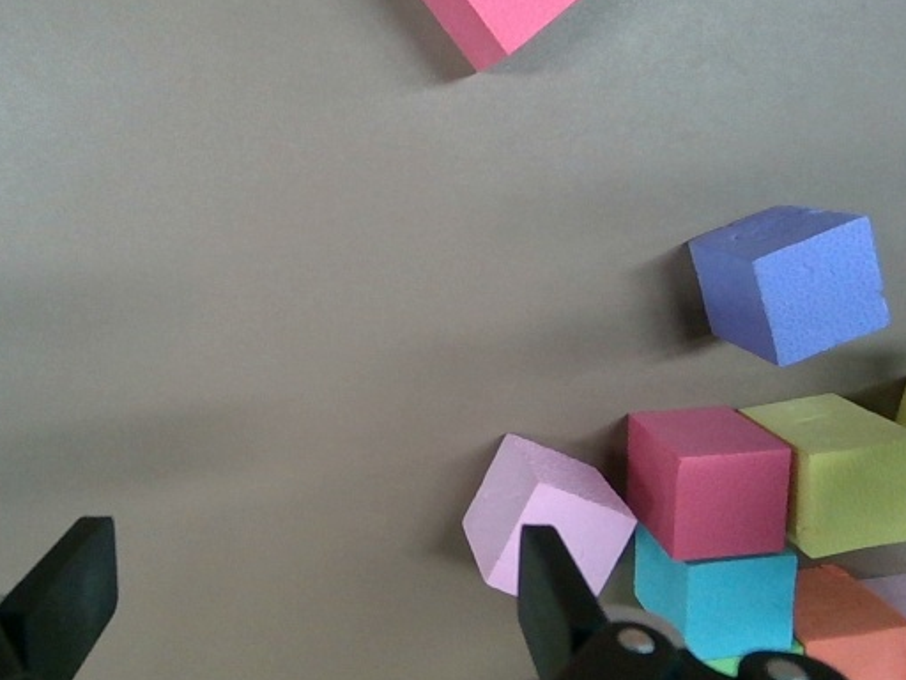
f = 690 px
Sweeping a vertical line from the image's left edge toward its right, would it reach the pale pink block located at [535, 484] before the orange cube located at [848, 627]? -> yes
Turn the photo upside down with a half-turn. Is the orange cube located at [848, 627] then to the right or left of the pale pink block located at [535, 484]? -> left
